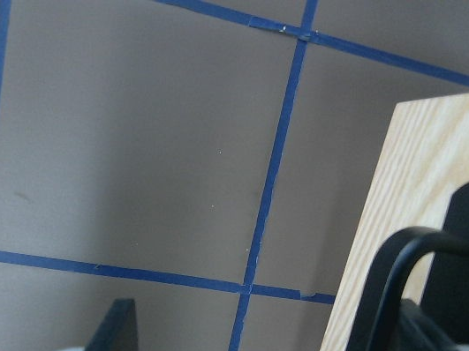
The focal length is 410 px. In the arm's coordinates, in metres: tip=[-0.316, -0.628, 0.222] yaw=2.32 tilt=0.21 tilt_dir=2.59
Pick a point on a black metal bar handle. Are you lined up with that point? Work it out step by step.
Black metal bar handle: at (373, 327)
Spot straight below the gripper: (200, 218)
Offset right in the image ≈ 0.028 m
Offset up in the image ≈ 0.005 m, ignoring height (the point only appears below the landing spot because of the viewpoint)
Image right, in the arm's axes = (cos(yaw), sin(yaw)) = (cos(2.32), sin(2.32)) = (-0.681, 0.732)
Image up, in the arm's axes = (-sin(yaw), cos(yaw)) = (-0.732, -0.681)
Move = offset right · image right + offset up · image up = 0.028 · (-0.681, 0.732) + 0.005 · (-0.732, -0.681) = (-0.023, 0.017) m
Target = tip + move = (-0.316, -0.628) + (-0.023, 0.017) = (-0.339, -0.611) m
Length of the move = √((-0.023)² + 0.017²) = 0.029 m
Lined up (within 0.02 m)? 0.029 ≥ 0.02, so no
